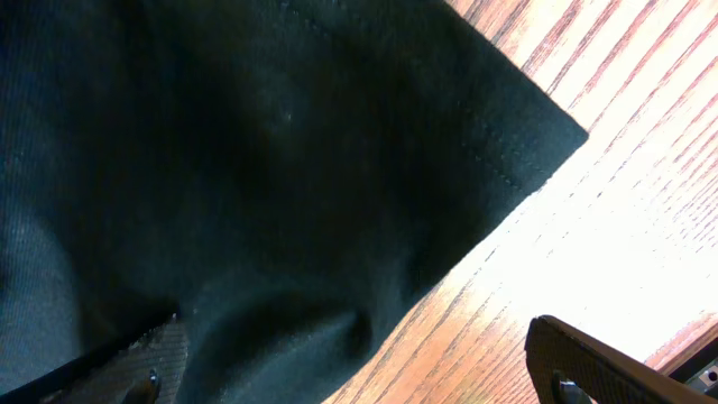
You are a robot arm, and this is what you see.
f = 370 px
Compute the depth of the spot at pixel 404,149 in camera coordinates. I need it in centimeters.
10.0 cm
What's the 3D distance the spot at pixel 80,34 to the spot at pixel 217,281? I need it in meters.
0.070 m
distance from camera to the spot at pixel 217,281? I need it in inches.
4.3 in
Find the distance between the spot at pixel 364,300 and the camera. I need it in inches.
4.7 in
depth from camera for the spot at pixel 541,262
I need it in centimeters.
13.0 cm
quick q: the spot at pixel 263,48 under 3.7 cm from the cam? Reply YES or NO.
NO
